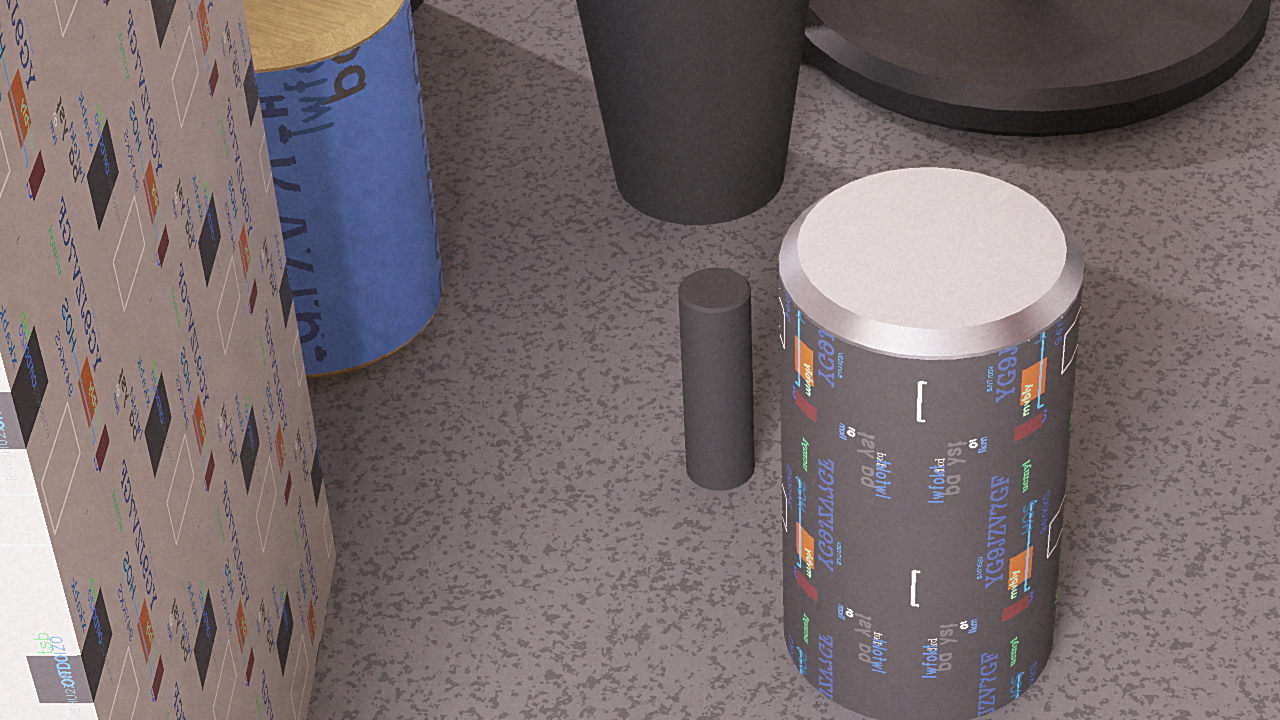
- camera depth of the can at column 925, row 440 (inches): 21
